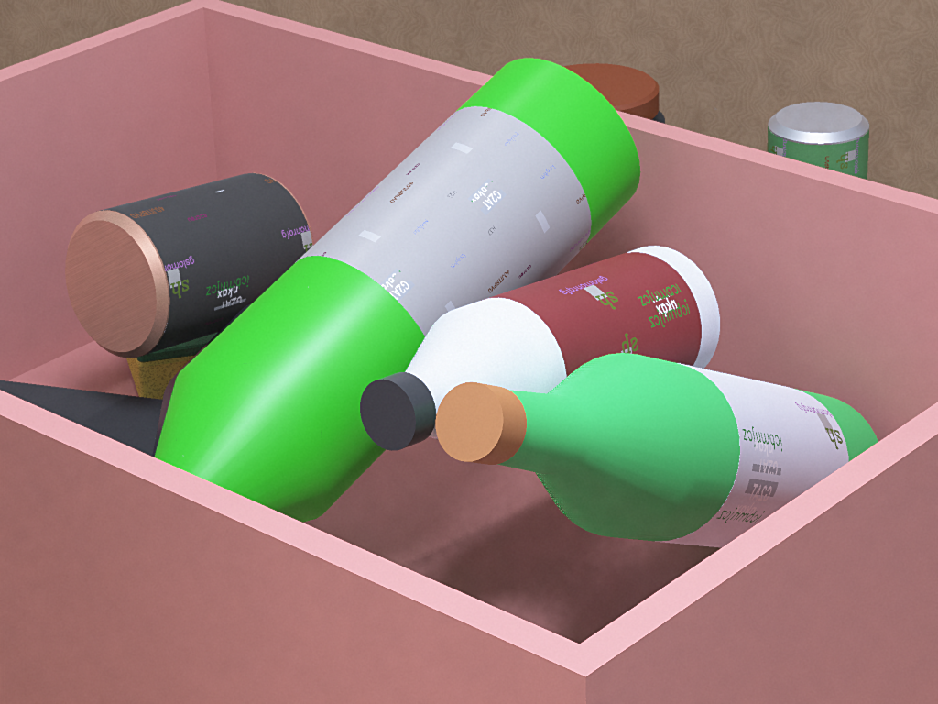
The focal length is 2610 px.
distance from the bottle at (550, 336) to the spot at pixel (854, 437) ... 0.17m
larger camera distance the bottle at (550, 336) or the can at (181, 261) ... the can
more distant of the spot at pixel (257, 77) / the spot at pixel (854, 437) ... the spot at pixel (257, 77)
